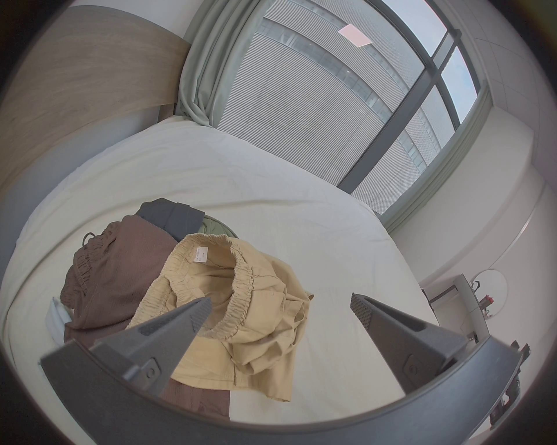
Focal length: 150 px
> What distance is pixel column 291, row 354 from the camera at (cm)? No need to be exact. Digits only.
21
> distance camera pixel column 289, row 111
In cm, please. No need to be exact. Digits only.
97
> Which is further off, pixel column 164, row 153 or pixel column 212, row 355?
pixel column 164, row 153
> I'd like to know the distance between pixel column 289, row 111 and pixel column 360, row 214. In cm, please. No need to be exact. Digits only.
97
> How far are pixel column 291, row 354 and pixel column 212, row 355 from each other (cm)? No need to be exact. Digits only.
13
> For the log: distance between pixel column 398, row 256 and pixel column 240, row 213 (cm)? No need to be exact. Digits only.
119
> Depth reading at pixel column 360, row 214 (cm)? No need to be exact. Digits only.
110
